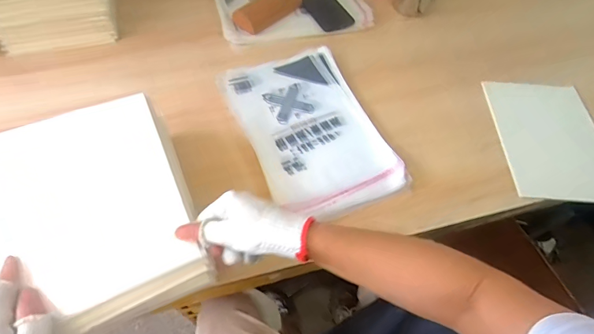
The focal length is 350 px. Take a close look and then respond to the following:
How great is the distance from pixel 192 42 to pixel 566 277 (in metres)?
1.60

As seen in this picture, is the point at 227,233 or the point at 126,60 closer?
the point at 227,233

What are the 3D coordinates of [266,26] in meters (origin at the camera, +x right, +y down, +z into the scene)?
(-0.062, -0.289, 0.721)

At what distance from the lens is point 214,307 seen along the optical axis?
532 millimetres

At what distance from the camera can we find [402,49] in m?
0.80

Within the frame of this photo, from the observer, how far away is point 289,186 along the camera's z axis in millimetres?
538

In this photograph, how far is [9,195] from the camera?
0.41 metres

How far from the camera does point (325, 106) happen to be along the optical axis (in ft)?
2.06

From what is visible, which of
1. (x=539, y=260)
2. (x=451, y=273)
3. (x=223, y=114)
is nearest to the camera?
(x=451, y=273)

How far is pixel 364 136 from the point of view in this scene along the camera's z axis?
59.2 centimetres

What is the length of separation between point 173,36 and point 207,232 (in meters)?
0.51

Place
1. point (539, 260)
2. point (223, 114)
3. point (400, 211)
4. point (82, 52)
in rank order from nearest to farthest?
point (400, 211) → point (223, 114) → point (82, 52) → point (539, 260)

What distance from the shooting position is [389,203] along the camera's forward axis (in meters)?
0.55

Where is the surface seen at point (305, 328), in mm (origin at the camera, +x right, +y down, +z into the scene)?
(24, 461, 1004)

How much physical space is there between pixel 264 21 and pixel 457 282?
1.957ft

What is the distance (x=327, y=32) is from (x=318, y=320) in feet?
2.56

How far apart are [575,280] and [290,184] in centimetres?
141.7

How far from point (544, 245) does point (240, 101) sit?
1.37m

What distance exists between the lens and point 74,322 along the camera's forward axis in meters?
0.34

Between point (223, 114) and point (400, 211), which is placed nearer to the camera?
point (400, 211)

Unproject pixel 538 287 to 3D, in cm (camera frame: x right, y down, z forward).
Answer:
(61.6, 30.7, 89.5)

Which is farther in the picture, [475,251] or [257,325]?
[475,251]

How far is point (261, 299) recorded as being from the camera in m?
0.61
